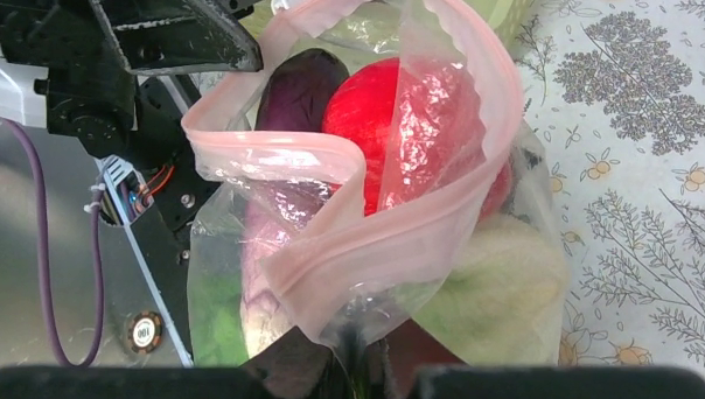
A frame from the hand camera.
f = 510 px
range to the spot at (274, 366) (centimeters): 7.8
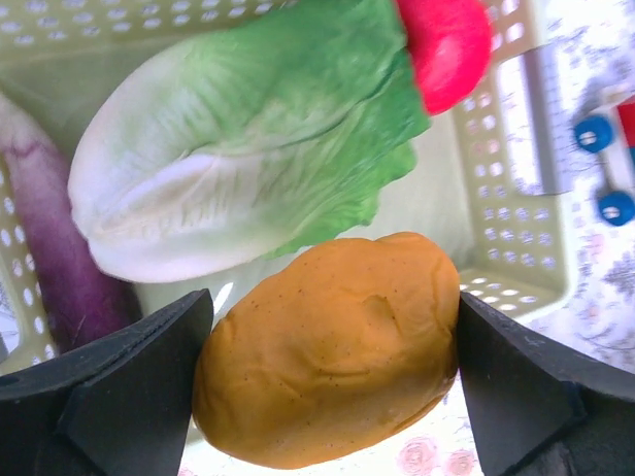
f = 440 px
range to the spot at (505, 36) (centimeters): 24.0
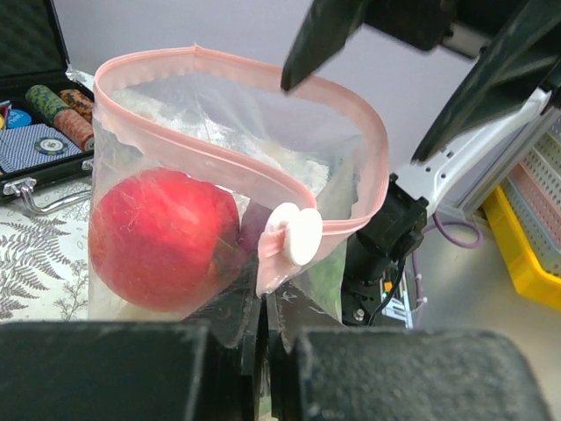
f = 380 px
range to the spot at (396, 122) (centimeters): 73.4
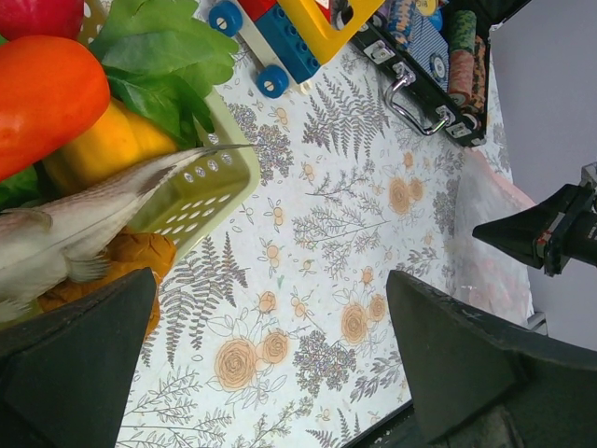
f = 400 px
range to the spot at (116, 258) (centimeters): 18.1
